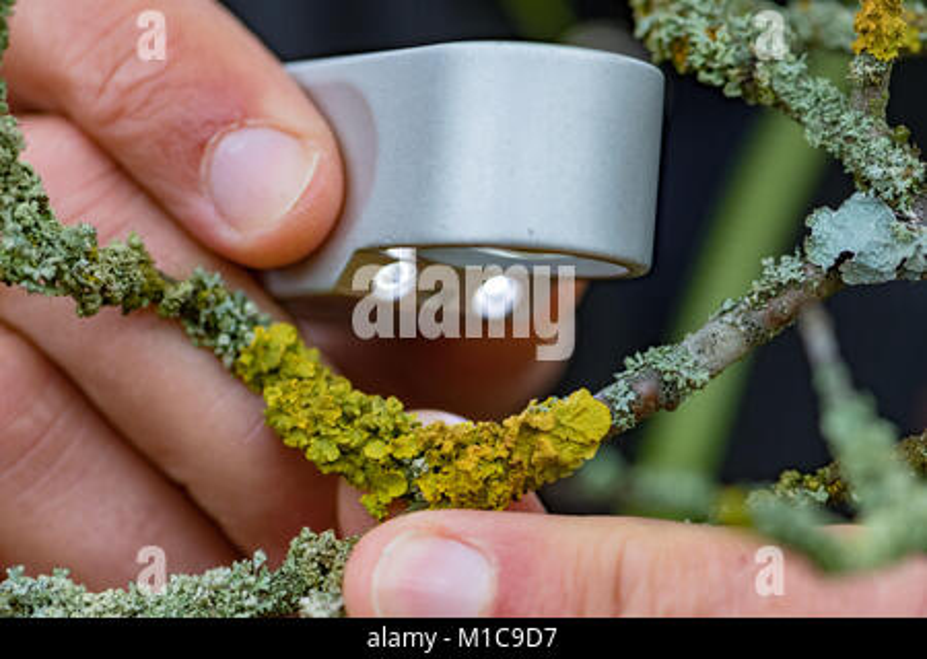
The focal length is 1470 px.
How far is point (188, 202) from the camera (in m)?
0.18
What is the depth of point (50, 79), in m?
0.19
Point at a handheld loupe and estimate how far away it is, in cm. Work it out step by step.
Pixel: (485, 161)
Edge pixels: (266, 276), (658, 145)
Apparent size = sqrt((658 - 266)^2 + (276 - 145)^2) = 413 px
Actual size: about 4.0 cm
Depth = focal length * actual size / apparent size = 1470 * 4.0 / 413 = 14.2 cm
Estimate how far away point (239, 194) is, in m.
0.18
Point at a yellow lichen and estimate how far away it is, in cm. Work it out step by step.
Pixel: (408, 443)
Edge pixels: (235, 369), (573, 468)
Apparent size = sqrt((573 - 235)^2 + (468 - 369)^2) = 352 px
Actual size: about 3.5 cm
Depth = focal length * actual size / apparent size = 1470 * 3.5 / 352 = 14.6 cm
